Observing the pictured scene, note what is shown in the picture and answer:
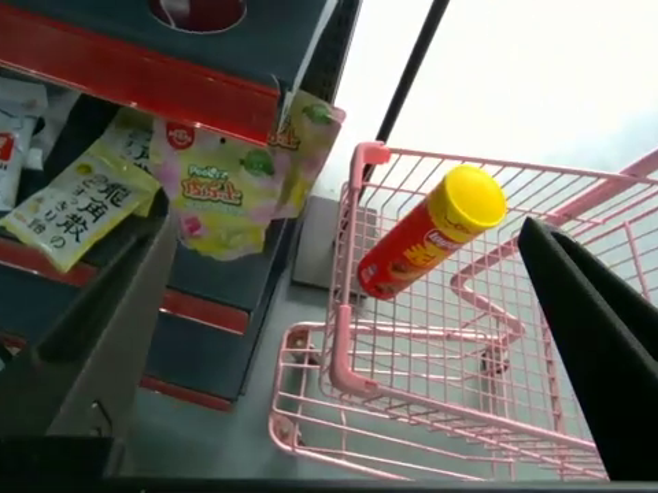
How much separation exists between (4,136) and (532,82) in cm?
186.2

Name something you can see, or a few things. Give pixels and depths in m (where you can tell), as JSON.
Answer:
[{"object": "cart", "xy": [347, 260]}, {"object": "yellow-lidded red canister", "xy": [428, 236], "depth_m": 0.464}, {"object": "pale green bag", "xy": [230, 185], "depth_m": 0.566}]

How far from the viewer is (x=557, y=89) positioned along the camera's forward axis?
188.3cm

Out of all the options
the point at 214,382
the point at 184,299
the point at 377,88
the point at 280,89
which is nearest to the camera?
the point at 280,89

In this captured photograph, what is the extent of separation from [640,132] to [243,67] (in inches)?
81.94

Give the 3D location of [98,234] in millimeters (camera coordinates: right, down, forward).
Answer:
(-326, -16, 626)

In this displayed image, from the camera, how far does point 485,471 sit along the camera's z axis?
113.0cm

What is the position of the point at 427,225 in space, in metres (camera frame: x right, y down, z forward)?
(0.098, -0.021, 0.458)

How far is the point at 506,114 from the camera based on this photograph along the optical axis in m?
1.79

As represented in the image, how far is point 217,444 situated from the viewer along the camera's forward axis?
1.01m

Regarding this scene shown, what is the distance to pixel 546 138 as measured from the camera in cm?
177.9

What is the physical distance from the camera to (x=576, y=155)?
1.77 metres

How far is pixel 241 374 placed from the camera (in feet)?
3.21

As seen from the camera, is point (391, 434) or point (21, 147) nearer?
point (21, 147)

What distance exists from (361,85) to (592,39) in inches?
47.49

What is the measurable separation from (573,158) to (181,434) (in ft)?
5.44

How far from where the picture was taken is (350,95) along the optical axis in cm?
157.0

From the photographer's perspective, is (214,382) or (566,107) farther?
(566,107)
